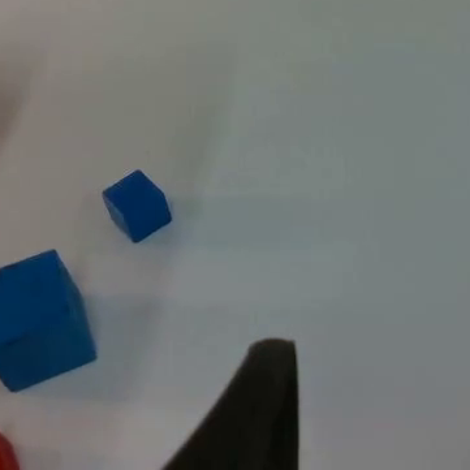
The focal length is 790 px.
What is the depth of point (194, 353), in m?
0.462
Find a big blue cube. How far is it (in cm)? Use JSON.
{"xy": [33, 333], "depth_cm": 42.4}
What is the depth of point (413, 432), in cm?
42.3
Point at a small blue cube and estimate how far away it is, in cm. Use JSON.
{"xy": [137, 202], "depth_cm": 50.2}
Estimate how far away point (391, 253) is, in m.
0.498
